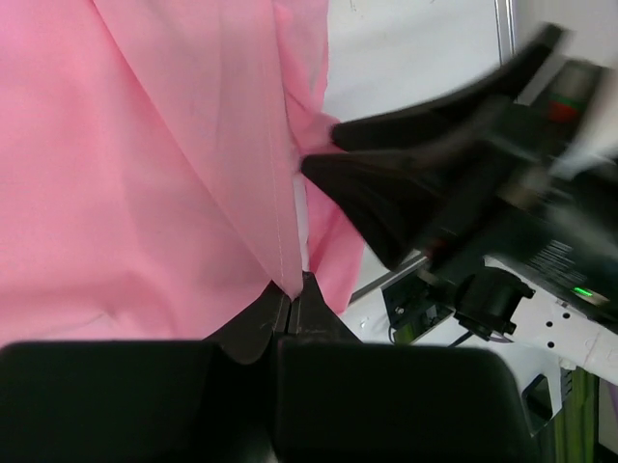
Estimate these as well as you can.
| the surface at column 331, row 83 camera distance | 16.9 in. |
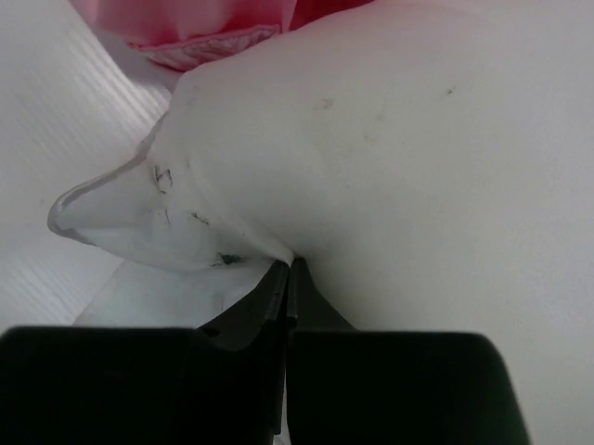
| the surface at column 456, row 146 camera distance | 5.4 in. |
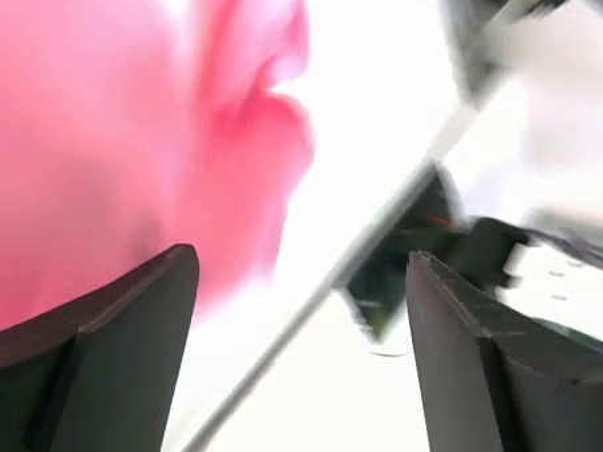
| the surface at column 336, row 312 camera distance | 21.7 in. |
